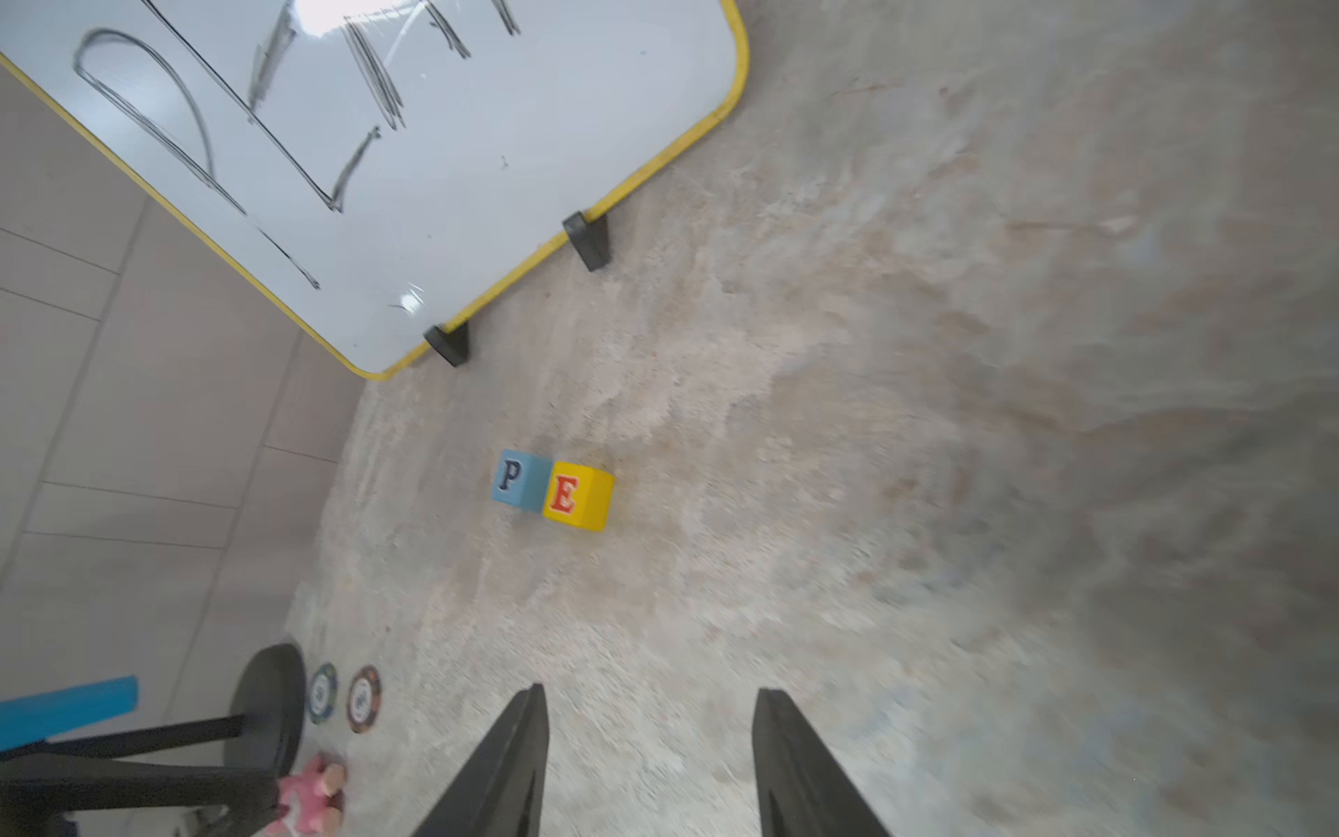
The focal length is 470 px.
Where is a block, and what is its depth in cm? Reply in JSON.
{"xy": [579, 495], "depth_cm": 24.6}
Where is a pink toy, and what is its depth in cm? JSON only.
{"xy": [314, 809], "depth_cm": 32.8}
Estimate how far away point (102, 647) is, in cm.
41.1
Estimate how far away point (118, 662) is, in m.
0.420
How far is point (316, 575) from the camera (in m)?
0.446
